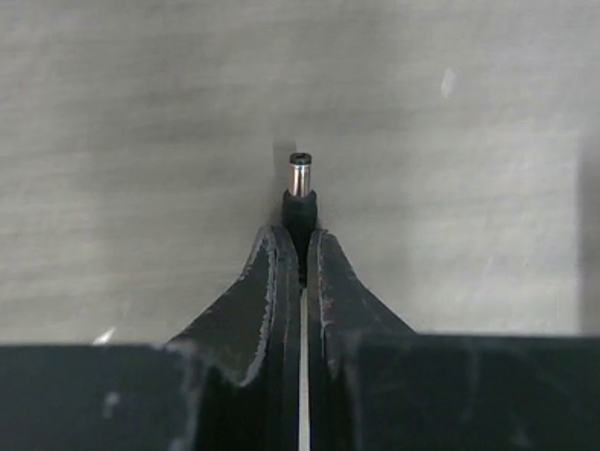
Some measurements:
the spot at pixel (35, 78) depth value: 141 millimetres
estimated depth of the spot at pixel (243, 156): 147 millimetres
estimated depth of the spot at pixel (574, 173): 151 millimetres
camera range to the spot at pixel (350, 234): 154 millimetres
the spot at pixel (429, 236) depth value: 154 millimetres
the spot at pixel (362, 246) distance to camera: 155 millimetres
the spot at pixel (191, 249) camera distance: 153 millimetres
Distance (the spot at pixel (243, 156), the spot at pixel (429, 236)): 52 millimetres
